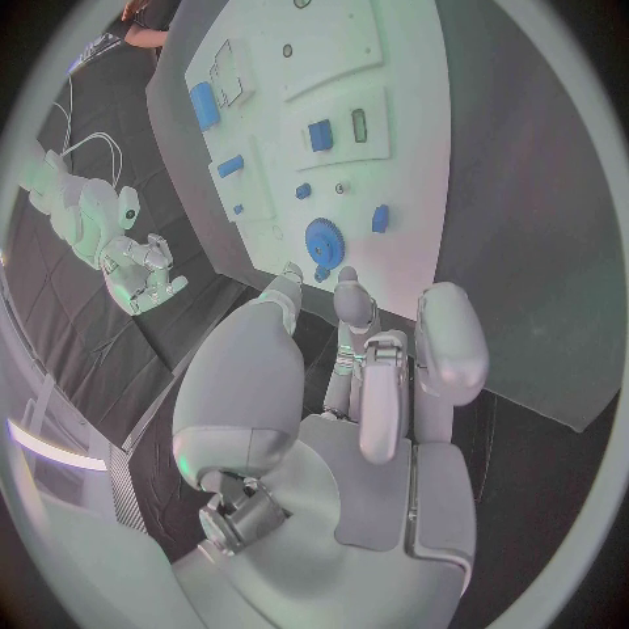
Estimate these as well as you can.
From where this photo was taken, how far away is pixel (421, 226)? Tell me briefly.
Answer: Roughly 0.146 metres from the viewpoint.
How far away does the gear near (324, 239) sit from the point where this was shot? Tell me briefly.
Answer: 0.212 metres or so.
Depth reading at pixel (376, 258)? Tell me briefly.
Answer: Maybe 0.200 metres.
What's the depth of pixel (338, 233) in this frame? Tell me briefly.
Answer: 0.204 metres, roughly.
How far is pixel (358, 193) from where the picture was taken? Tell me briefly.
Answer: About 0.166 metres from the camera.
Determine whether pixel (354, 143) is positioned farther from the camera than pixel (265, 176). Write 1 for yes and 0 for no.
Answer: 0
